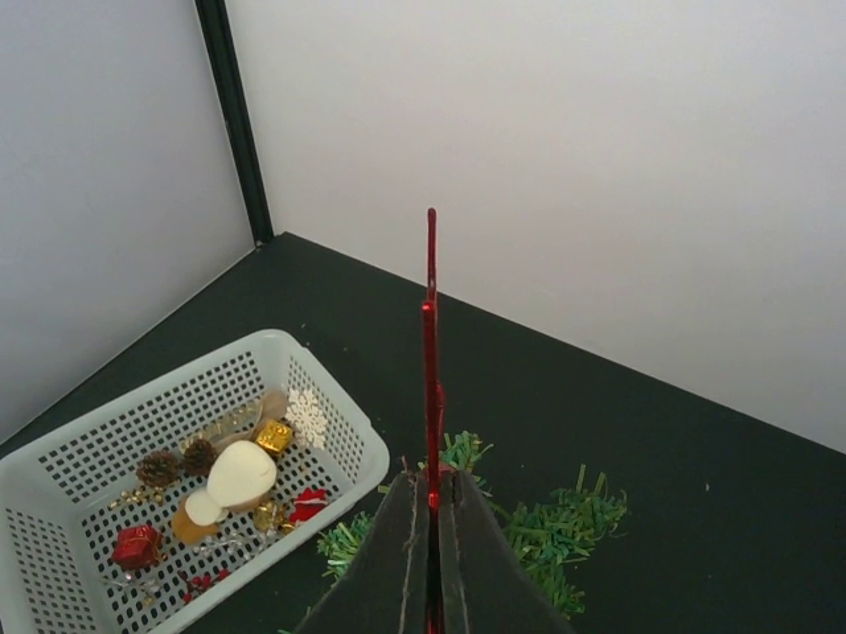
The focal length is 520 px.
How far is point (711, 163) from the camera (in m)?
0.531
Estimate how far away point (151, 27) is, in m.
0.675
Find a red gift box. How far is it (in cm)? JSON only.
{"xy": [139, 542], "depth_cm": 53.5}
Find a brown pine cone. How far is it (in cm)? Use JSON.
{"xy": [156, 469], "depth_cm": 60.5}
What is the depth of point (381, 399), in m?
0.718
